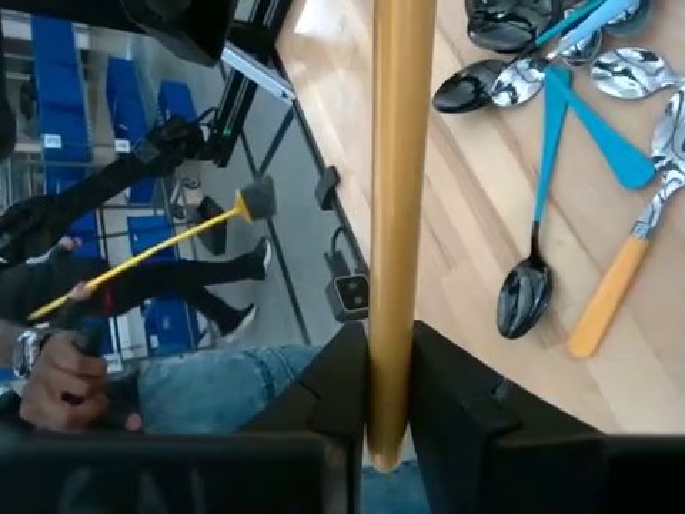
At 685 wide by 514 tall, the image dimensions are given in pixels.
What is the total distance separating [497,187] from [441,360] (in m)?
0.332

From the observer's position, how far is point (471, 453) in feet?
0.211

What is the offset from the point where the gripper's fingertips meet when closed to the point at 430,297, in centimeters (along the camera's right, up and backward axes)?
(7.8, -2.1, -35.3)

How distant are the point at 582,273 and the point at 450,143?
0.166 m

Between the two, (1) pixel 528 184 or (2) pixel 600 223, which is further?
(1) pixel 528 184

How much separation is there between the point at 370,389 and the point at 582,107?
310mm

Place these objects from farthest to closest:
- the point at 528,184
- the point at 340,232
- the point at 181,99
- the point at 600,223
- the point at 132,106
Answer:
the point at 132,106 > the point at 181,99 > the point at 340,232 > the point at 528,184 > the point at 600,223

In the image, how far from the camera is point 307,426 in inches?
2.36

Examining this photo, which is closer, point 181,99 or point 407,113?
point 407,113

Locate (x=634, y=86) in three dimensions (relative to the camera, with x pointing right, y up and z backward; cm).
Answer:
(18.2, 10.6, -29.0)

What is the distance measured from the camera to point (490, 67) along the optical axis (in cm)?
36.5

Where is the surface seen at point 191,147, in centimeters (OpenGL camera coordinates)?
(-27.3, 19.8, -83.5)

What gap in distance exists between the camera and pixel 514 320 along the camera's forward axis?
35.2cm

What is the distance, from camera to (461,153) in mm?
416

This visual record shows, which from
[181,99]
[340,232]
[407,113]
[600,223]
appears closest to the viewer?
[407,113]

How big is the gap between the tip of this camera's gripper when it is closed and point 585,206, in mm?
276

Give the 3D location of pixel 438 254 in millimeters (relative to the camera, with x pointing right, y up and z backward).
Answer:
(93, 2, -448)

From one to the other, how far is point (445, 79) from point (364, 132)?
15.5 centimetres

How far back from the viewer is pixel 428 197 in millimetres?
454

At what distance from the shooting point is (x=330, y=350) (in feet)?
0.285

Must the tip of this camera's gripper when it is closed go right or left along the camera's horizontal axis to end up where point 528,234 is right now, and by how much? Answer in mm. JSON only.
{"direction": "right", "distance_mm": 137}

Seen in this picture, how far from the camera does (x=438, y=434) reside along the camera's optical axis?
3.06 inches

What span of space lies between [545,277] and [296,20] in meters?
0.509

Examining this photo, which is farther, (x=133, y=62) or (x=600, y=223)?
(x=133, y=62)

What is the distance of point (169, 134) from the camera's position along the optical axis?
789 millimetres

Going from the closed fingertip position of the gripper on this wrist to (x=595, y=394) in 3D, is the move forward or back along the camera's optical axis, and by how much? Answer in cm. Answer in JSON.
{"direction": "forward", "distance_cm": 22.0}

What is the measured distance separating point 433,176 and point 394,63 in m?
0.387
